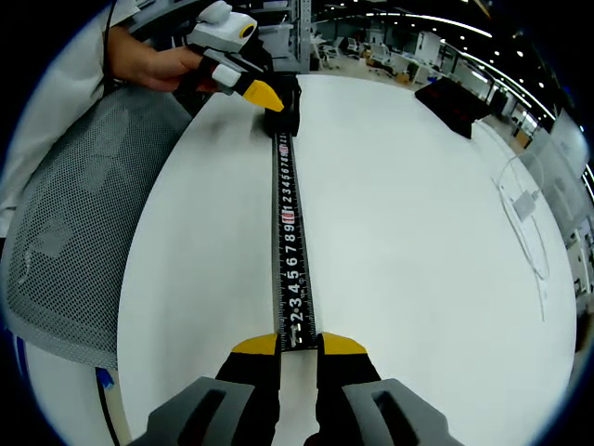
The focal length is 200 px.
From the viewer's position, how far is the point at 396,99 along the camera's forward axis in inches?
13.84

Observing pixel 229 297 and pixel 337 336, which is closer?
pixel 337 336

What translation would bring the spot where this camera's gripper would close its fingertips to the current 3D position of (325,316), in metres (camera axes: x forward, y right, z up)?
(0.007, 0.014, 0.004)

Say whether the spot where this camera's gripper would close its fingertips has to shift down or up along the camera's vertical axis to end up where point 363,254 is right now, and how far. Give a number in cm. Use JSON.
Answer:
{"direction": "up", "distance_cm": 4.7}

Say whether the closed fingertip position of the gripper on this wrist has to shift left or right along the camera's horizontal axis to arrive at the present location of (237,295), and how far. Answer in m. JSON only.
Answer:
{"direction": "left", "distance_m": 0.051}

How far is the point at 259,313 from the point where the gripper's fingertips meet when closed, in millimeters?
34

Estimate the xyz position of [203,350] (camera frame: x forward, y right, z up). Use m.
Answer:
(0.116, -0.072, -0.085)

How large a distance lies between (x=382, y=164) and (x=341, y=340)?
202mm

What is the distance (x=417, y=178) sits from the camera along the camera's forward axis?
20.4 cm

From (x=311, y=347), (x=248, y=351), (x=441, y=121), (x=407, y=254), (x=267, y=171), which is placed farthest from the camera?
(x=441, y=121)

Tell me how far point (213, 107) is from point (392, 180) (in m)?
0.362

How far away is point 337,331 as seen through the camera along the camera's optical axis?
12.7cm

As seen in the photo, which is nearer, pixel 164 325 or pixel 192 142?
pixel 164 325

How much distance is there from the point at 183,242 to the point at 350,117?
0.298 meters

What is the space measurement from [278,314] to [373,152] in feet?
0.715

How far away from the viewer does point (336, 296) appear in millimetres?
140

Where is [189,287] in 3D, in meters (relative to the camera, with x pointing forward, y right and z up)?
(0.139, -0.090, -0.042)

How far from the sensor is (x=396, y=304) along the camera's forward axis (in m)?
0.135

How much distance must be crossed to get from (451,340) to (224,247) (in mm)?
218

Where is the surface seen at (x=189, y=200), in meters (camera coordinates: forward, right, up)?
(0.184, -0.117, 0.038)

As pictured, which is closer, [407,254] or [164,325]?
[164,325]

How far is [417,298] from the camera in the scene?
0.137 metres

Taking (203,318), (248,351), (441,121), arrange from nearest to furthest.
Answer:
(248,351) < (203,318) < (441,121)

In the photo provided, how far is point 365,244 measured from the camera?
161 mm

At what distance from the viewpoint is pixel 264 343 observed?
8.8cm

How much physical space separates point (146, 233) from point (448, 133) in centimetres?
54.9

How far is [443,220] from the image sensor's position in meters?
0.175
